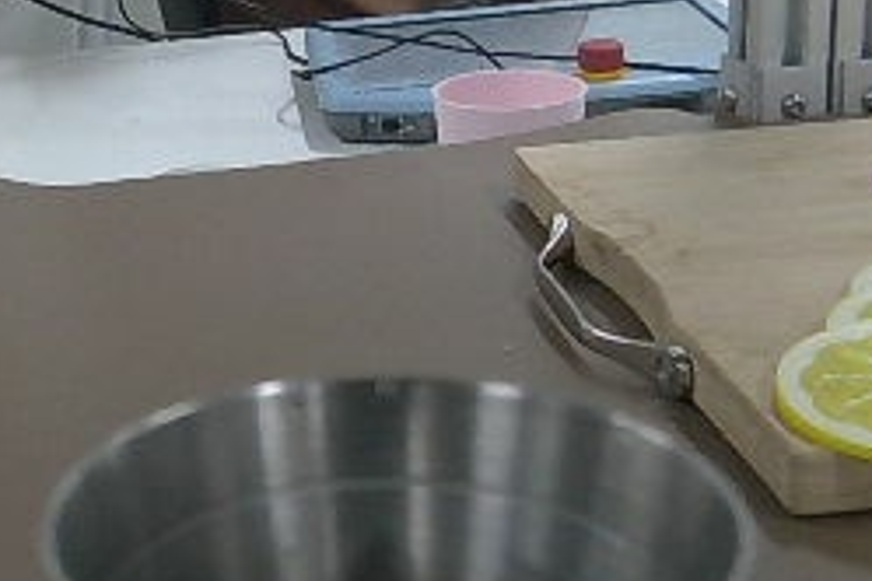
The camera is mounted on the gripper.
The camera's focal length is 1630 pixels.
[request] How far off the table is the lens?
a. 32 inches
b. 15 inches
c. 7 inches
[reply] c
